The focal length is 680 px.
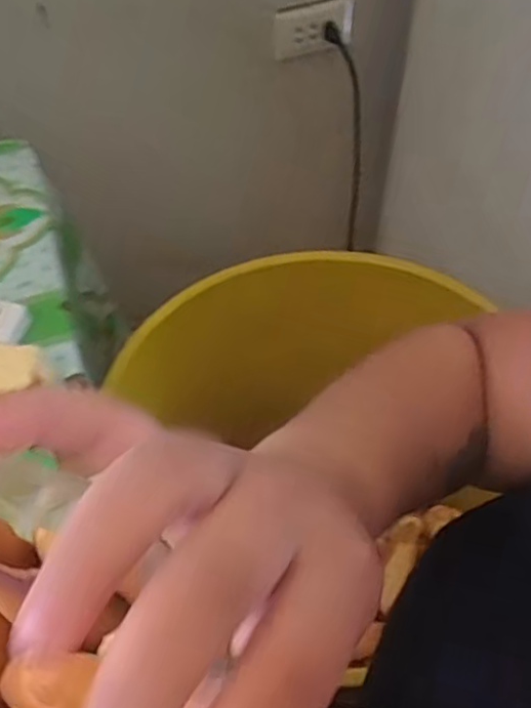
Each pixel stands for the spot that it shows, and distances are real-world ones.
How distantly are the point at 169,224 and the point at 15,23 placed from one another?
42.6 centimetres

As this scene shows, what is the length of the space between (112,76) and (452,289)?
2.235ft

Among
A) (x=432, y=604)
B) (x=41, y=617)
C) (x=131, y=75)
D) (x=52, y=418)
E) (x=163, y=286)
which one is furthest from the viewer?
(x=163, y=286)

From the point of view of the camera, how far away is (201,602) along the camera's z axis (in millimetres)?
123

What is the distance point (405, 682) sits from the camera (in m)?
0.25

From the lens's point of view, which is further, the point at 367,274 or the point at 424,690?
the point at 367,274

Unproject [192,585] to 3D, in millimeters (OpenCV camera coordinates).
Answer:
(-14, 43, 124)

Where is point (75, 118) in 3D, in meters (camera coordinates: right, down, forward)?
(-0.325, -0.398, 1.192)

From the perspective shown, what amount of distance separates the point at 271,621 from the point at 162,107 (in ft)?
3.67

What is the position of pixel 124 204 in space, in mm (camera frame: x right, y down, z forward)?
(-271, -284, 1328)

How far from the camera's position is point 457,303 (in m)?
0.77

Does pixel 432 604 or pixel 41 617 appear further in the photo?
pixel 432 604

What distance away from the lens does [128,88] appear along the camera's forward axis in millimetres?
1124

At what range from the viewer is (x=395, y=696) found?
25.5cm

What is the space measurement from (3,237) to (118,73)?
0.54m

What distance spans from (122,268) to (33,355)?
37.34 inches

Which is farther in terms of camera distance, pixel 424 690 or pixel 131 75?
pixel 131 75

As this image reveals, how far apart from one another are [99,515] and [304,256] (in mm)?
643

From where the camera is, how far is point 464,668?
0.767 feet

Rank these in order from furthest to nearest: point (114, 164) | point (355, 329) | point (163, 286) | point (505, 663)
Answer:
point (163, 286) → point (114, 164) → point (355, 329) → point (505, 663)

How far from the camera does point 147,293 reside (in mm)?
1507

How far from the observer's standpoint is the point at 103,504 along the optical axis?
0.13 m

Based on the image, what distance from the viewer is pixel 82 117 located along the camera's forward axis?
119.0 cm
